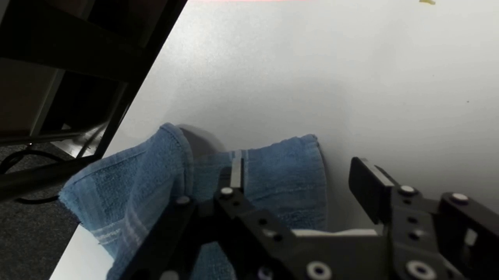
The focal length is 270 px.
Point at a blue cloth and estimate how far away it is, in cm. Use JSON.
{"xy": [117, 193], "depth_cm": 21.6}
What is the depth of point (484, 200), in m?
0.189
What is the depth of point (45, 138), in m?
0.626
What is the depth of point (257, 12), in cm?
20.1
